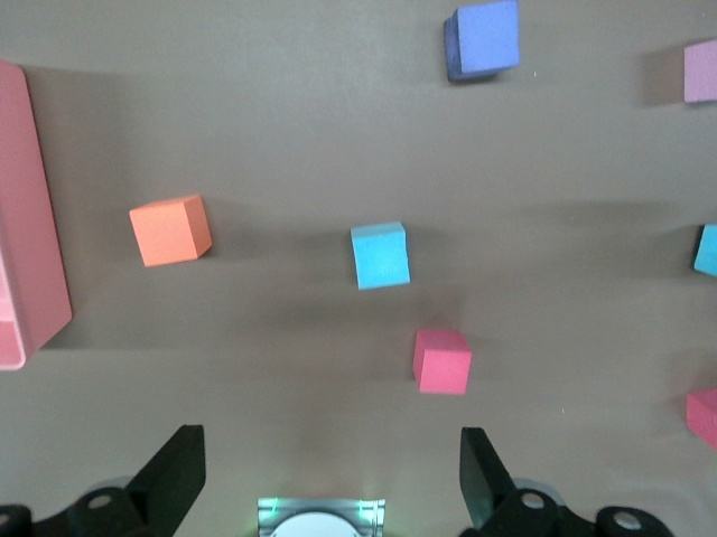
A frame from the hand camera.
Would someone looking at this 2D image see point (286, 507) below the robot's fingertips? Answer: Yes.
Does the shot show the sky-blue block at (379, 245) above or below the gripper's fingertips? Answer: Above.
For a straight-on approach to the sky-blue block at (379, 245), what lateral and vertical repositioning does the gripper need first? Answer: Right: 29 mm, up: 65 mm.
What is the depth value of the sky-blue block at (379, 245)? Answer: 478 mm.
